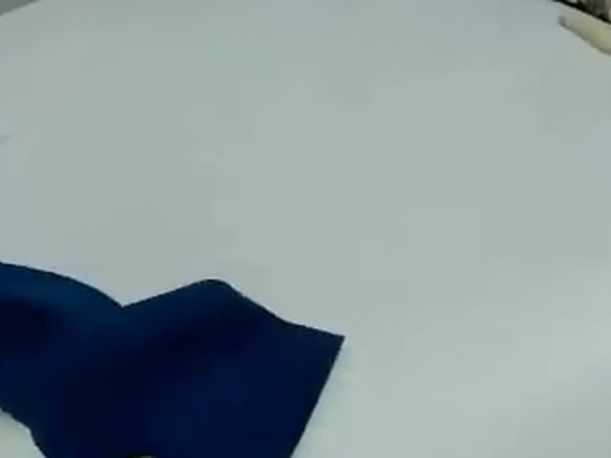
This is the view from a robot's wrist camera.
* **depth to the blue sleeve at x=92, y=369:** 123 mm
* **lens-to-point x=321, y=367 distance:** 139 mm
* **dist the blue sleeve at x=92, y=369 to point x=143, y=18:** 448 mm
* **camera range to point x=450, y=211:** 207 mm
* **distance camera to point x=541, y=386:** 143 mm
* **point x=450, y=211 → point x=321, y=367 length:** 116 mm
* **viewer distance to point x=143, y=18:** 418 mm
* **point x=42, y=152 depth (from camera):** 228 mm
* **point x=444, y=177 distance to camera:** 226 mm
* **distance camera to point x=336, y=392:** 138 mm
